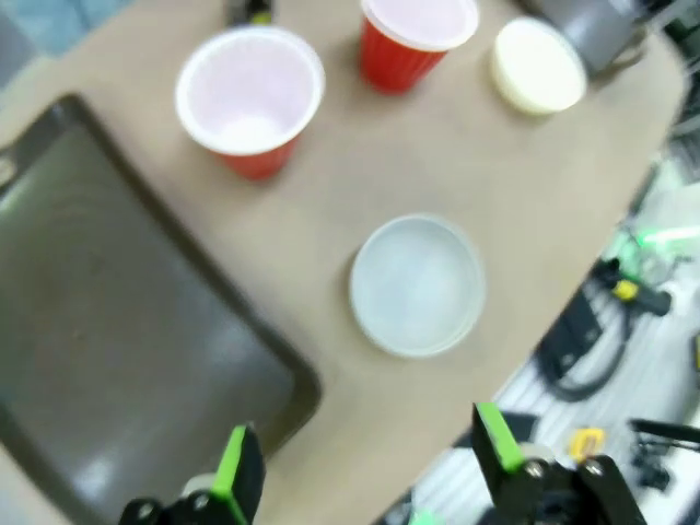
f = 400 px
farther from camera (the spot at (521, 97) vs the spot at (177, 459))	spot at (521, 97)
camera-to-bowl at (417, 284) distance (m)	0.36
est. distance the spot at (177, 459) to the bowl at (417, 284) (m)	0.27
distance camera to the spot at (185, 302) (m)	0.32
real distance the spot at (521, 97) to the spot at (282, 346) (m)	0.35
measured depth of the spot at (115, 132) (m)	0.32
